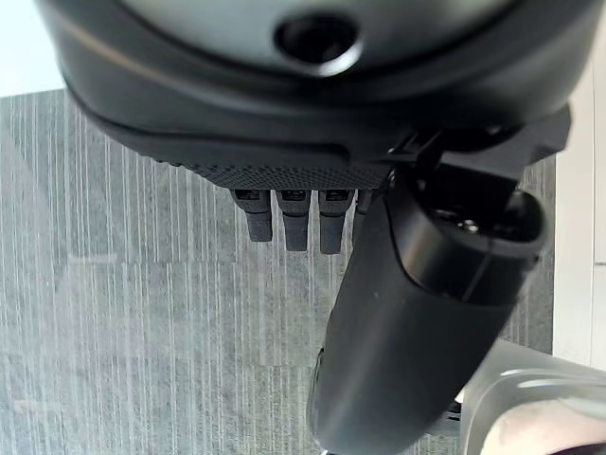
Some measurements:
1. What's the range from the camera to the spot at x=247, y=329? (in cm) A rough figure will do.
55 centimetres
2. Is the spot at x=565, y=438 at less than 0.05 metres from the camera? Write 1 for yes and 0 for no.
0
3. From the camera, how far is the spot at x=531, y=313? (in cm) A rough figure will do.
55 centimetres
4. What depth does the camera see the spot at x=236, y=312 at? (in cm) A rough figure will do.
55 centimetres
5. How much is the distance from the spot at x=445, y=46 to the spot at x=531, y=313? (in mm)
665 millimetres
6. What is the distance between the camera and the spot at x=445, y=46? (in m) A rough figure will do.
0.05 metres
